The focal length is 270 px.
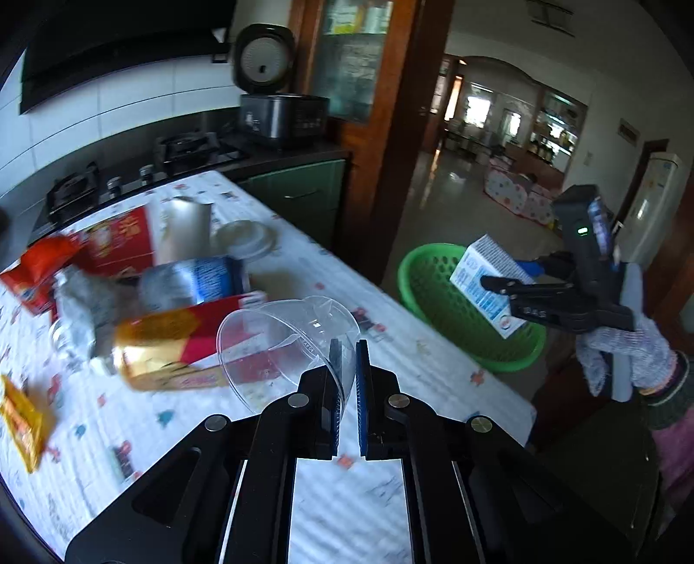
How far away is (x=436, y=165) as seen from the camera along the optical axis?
3890mm

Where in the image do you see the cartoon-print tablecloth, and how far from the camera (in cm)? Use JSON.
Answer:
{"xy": [412, 360], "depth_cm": 25.3}

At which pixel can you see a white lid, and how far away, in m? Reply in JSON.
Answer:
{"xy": [247, 239], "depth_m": 0.334}

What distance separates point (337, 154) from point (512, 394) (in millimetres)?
883

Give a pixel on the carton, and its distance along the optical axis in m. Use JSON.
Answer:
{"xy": [477, 278], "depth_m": 0.280}

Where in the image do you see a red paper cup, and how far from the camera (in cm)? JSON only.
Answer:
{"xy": [130, 243], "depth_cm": 19.4}

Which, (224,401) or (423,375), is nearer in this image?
(224,401)

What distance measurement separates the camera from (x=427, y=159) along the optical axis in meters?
4.086

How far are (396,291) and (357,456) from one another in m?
1.343

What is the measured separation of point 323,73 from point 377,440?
1221mm

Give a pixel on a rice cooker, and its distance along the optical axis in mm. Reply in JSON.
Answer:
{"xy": [278, 117], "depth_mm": 687}

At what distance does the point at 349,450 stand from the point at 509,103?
528.8 centimetres

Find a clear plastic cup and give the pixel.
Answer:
[278, 343]

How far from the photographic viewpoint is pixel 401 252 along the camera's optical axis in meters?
1.805

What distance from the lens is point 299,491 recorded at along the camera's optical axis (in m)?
0.147

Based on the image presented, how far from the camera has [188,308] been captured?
18.1 centimetres

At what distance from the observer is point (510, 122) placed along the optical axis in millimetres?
3478

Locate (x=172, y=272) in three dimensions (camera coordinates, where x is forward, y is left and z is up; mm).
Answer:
(206, 161, 7)

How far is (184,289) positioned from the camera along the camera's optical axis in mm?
207

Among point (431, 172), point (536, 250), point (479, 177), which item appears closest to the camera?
point (536, 250)

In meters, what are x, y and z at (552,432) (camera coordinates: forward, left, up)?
(0.741, -0.856, -0.641)

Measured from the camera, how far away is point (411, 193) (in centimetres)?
268.6

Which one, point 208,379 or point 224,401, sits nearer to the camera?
point 208,379
